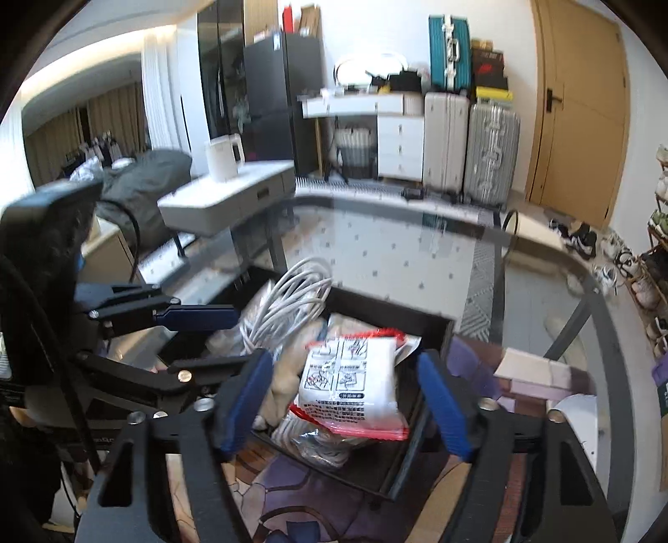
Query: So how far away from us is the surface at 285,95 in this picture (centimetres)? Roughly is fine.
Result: About 162 centimetres from the camera.
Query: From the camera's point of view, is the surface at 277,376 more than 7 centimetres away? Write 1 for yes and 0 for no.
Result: 1
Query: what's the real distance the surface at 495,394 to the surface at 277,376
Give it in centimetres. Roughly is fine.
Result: It comes to 18 centimetres.
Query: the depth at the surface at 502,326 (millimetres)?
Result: Looks like 244 millimetres.
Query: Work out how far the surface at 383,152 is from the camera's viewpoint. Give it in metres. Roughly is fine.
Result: Roughly 1.71 metres from the viewpoint.
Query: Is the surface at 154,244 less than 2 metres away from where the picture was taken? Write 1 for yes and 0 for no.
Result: 1
